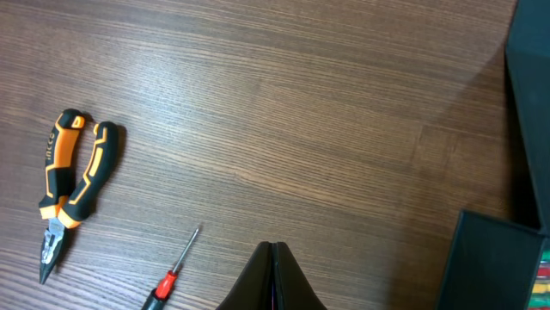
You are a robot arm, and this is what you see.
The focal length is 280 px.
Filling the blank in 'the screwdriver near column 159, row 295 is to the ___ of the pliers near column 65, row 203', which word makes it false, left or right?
left
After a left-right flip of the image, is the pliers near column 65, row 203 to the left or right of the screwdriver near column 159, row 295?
right
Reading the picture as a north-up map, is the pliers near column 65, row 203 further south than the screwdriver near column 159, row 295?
no
